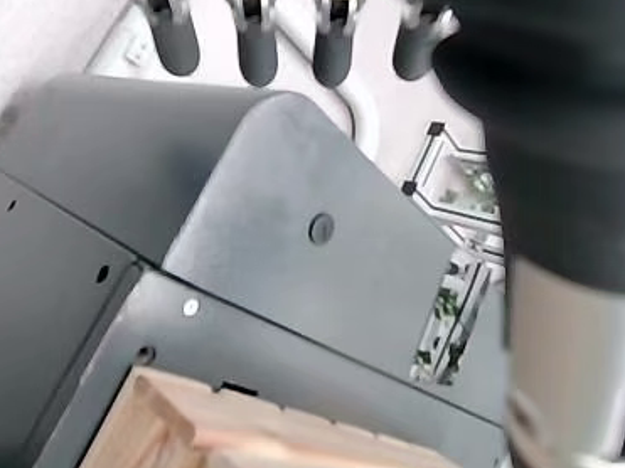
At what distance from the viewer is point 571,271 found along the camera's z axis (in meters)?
0.068

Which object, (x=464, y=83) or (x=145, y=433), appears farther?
(x=145, y=433)

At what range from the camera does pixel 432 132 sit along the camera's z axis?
1.228 meters

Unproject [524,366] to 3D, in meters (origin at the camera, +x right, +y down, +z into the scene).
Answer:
(0.034, 0.021, 0.085)

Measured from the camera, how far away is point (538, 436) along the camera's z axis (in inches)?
3.49

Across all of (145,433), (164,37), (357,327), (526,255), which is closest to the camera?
(526,255)

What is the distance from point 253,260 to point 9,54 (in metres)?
0.469

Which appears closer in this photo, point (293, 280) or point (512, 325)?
point (512, 325)

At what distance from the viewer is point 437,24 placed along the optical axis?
5.57 inches

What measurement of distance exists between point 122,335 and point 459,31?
23.1 centimetres

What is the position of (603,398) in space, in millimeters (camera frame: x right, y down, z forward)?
(42, 24, 76)

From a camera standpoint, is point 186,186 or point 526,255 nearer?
point 526,255

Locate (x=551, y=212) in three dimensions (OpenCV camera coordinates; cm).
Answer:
(2.9, -0.3, 6.5)

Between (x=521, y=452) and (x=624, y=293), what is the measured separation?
0.140 feet

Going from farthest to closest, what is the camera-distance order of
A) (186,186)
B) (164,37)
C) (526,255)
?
1. (186,186)
2. (164,37)
3. (526,255)

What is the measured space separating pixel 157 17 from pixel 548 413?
5.43 inches

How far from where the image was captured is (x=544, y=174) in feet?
0.206

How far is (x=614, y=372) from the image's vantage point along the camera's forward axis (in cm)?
7.3

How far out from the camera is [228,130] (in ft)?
0.938

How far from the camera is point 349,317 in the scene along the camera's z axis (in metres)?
0.405

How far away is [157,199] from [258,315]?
0.303 ft

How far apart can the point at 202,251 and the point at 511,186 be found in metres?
0.232

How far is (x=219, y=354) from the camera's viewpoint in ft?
1.004
